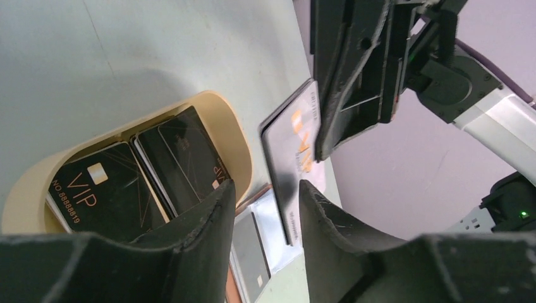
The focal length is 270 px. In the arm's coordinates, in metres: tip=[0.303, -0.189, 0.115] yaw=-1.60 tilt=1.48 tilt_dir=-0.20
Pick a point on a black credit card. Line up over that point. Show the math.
Black credit card: at (103, 201)
Spot straight below the gripper: (153, 208)
Gap right in the picture ~ -0.035 m
Gap up in the picture ~ -0.006 m, after correcting for the viewing angle (in raw pixels, the point is above the landing spot)
Picture right, in the arm's axes = (cos(yaw), sin(yaw)) = (cos(-1.60), sin(-1.60)) = (-0.029, -1.000)
Picture up, in the arm's axes = (-sin(yaw), cos(yaw)) = (1.000, -0.029)
Move = gap right * picture right + gap up * picture up = -0.035 * (-0.029, -1.000) + (-0.006) * (1.000, -0.029) = (-0.005, 0.035) m
Goal = tip + move = (0.303, -0.189) + (-0.005, 0.035) = (0.298, -0.154) m
Length of the move = sqrt((-0.005)**2 + 0.035**2) = 0.035 m
Lined up before moving (within 0.02 m)? 0.035 >= 0.02, so no
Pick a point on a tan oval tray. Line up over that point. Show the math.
Tan oval tray: at (28, 218)
Spot straight below the gripper: (153, 208)
Gap right in the picture ~ -0.070 m
Gap up in the picture ~ -0.025 m
Picture right, in the arm's axes = (cos(yaw), sin(yaw)) = (cos(-1.60), sin(-1.60)) = (-0.029, -1.000)
Picture up, in the arm's axes = (-sin(yaw), cos(yaw)) = (1.000, -0.029)
Move = gap right * picture right + gap up * picture up = -0.070 * (-0.029, -1.000) + (-0.025) * (1.000, -0.029) = (-0.023, 0.071) m
Goal = tip + move = (0.303, -0.189) + (-0.023, 0.071) = (0.280, -0.118) m
Length of the move = sqrt((-0.023)**2 + 0.071**2) = 0.075 m
Lined up before moving (within 0.02 m)? 0.075 >= 0.02, so no
